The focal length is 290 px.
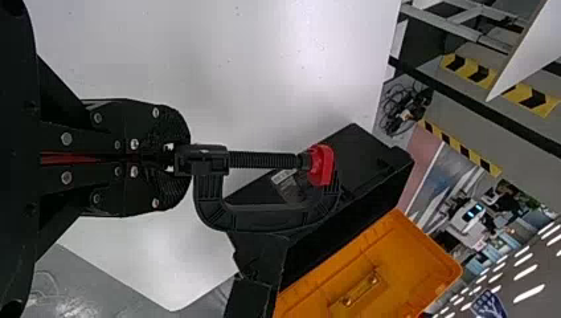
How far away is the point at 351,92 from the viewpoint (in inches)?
20.89

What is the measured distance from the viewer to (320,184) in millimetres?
210

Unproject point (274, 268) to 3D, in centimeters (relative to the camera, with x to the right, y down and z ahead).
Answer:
(-0.5, 9.2, 23.8)

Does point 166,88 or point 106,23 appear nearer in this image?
point 106,23

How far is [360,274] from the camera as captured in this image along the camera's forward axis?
60.7cm

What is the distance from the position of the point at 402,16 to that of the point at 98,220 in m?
1.826

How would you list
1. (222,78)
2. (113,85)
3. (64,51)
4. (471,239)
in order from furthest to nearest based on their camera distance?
(471,239), (222,78), (113,85), (64,51)

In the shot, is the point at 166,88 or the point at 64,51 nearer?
the point at 64,51

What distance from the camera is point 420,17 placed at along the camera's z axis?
4.340 feet

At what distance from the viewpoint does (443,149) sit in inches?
129.54

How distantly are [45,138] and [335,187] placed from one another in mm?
175

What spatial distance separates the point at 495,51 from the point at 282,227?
2428 millimetres

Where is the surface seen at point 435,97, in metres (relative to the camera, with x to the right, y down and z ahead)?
(1.334, -0.519, 2.450)

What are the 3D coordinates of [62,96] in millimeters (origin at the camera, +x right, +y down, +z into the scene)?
(-87, -25, 113)

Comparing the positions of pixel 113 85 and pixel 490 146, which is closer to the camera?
pixel 113 85

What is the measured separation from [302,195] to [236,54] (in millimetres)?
253

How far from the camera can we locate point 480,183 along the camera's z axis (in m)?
5.038

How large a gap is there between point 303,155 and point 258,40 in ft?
0.691

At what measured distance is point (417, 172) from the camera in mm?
3408

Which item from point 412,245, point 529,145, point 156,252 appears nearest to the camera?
point 156,252

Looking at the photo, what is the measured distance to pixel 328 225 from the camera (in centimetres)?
62.9

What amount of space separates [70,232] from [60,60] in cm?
23.3

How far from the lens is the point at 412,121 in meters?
2.498
